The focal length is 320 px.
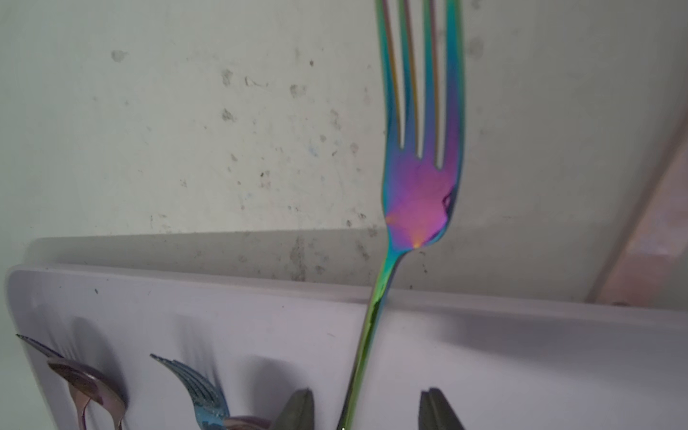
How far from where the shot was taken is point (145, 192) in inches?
6.36

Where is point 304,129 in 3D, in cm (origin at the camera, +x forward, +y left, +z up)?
(12.1, 1.4, 2.9)

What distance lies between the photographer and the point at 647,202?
8.0 cm

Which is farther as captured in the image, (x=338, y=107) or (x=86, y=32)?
(x=86, y=32)

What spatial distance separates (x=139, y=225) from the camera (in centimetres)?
16.8

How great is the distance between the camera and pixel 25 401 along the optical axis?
10.72 inches

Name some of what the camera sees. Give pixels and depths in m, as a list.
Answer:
- marble counter (118, 84): 0.154 m
- lilac tray (616, 382): 0.092 m

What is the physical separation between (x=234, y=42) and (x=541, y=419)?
167mm

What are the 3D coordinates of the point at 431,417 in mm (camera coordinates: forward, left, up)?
(80, -23, -48)

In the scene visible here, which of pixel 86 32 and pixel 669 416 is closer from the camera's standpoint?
pixel 669 416

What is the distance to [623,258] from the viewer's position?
3.31 inches

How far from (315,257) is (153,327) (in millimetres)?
109

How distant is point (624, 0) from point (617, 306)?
0.077 m

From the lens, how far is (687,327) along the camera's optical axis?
82 mm

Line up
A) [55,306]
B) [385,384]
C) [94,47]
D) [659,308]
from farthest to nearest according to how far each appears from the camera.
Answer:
[55,306], [94,47], [385,384], [659,308]

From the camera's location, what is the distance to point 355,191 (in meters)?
0.118

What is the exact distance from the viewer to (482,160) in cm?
9.8

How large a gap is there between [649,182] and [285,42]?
11.9 cm
